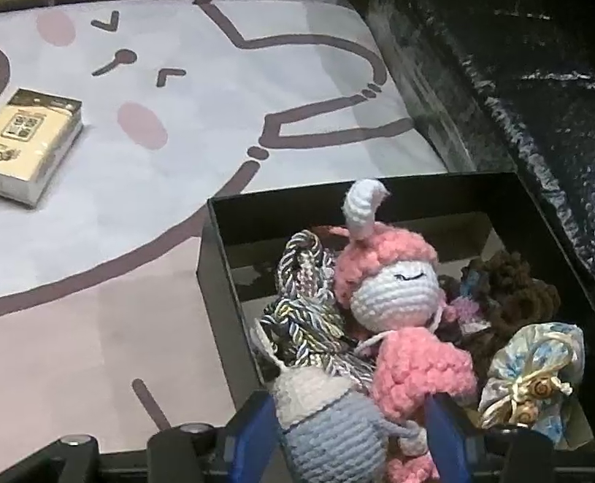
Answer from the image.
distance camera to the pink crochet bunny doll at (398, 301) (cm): 25.9
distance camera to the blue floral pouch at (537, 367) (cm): 24.1
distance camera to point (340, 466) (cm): 21.4
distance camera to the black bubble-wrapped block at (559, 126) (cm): 33.2
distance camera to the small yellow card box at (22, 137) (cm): 30.2
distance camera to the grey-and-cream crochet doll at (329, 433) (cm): 21.9
